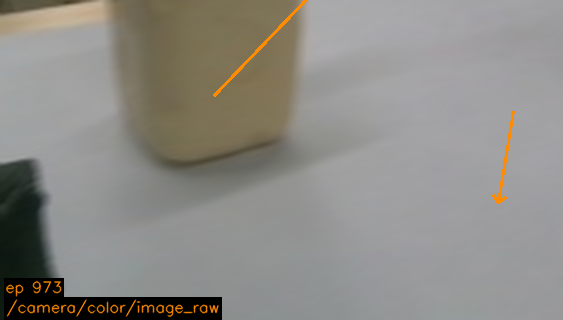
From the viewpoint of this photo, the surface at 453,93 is 38.5 centimeters away.
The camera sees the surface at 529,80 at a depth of 40.9 centimeters.
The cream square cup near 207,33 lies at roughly 25.8 centimeters from the camera.
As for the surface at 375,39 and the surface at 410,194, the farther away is the surface at 375,39.
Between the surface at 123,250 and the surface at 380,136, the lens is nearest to the surface at 123,250.
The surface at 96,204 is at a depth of 27.3 centimeters.
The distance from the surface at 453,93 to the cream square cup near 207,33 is 19.3 centimeters.
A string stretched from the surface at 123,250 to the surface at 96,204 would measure 3.5 centimeters.
